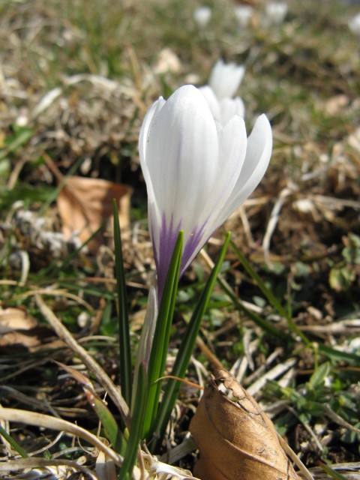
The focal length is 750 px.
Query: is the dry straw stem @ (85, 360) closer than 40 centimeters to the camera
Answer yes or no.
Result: yes
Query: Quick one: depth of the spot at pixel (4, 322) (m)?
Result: The spot at pixel (4, 322) sits about 0.218 meters away.
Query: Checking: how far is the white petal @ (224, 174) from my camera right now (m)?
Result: About 0.158 meters from the camera.
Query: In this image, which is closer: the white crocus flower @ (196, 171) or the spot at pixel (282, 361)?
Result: Looks like the white crocus flower @ (196, 171).
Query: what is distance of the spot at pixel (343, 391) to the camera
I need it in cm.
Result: Its depth is about 21.2 centimeters.
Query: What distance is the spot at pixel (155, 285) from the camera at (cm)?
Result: Roughly 17.0 centimeters.
